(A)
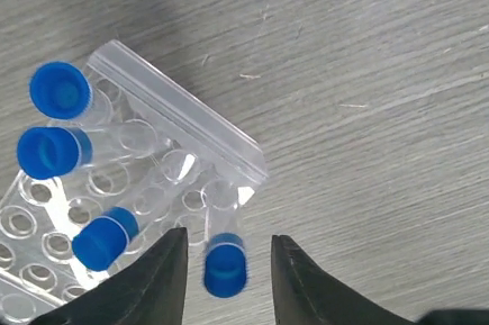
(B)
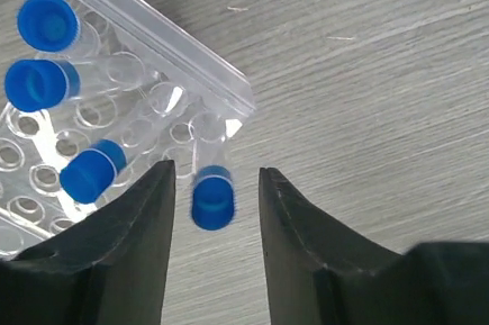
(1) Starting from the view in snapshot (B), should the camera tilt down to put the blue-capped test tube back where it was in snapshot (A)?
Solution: No.
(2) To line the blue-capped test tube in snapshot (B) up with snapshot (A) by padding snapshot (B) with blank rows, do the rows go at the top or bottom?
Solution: Top.
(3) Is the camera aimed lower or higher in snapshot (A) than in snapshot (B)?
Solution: Higher.
